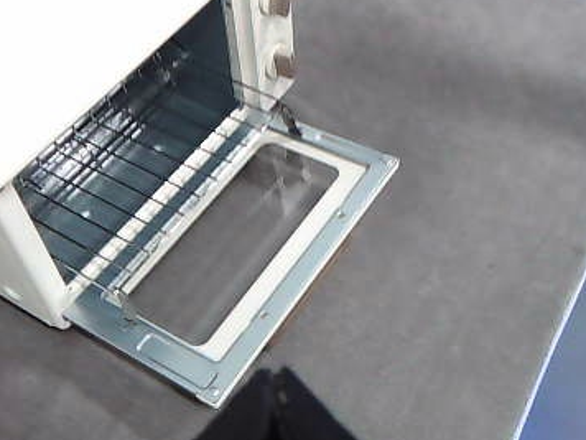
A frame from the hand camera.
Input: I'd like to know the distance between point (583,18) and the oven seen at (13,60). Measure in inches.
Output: roughly 25.3 in
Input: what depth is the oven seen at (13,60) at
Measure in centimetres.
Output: 56.4 cm, roughly.
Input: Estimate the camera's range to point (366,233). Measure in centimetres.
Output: Maybe 70.3 cm.
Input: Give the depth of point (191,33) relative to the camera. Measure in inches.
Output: Estimated at 28.3 in.
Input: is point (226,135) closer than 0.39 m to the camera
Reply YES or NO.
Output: NO.
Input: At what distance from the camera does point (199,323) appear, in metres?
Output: 0.647 m, roughly.
